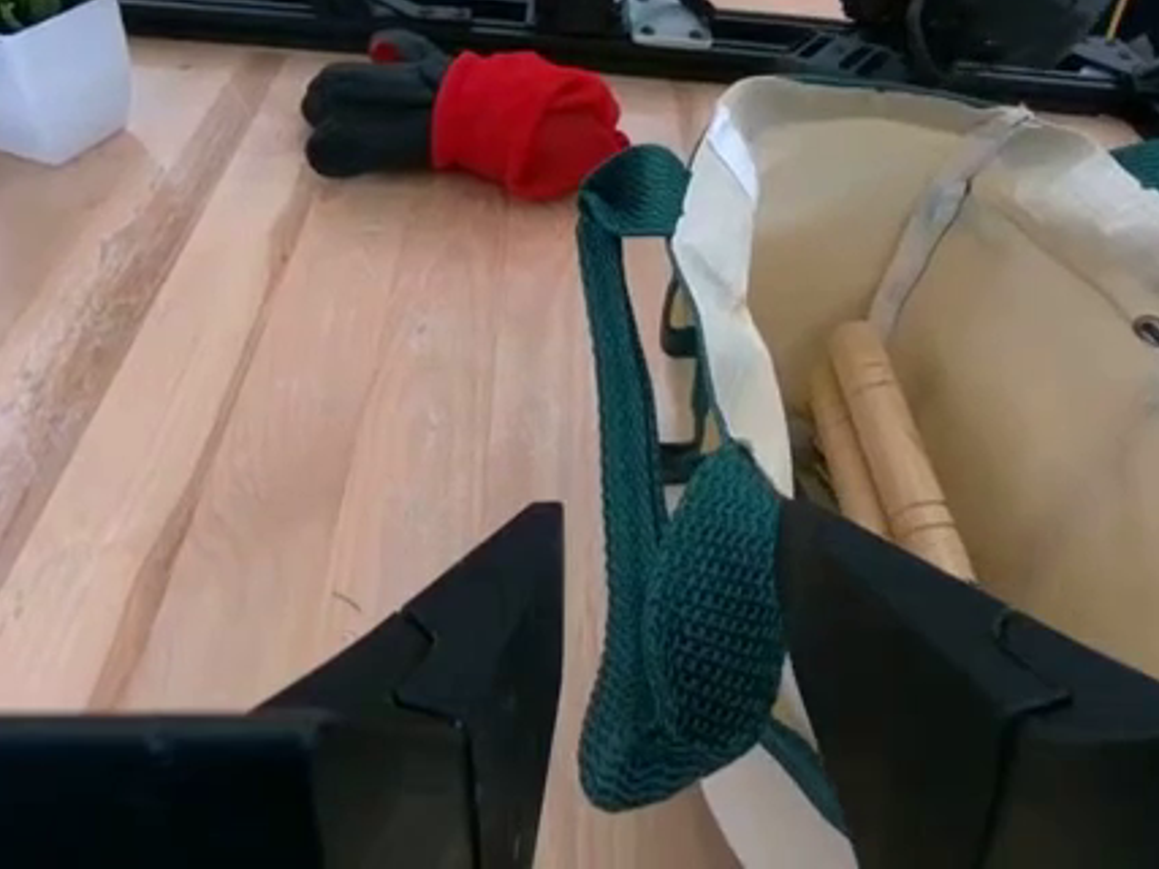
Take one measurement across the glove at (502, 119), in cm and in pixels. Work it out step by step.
Real span: about 15.3 cm
Endpoints: (306, 96), (621, 133)
Span in the image = sqrt((621 - 306)^2 + (133 - 96)^2) = 317 px
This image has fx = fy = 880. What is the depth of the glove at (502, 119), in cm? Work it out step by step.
Depth = focal length * real span / span in the image = 880 * 15.3 / 317 = 42.5 cm
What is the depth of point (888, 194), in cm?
26.2
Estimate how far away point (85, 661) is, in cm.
24.4
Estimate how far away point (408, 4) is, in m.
0.525
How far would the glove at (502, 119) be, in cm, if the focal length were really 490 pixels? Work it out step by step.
Depth = focal length * real span / span in the image = 490 * 15.3 / 317 = 23.6 cm
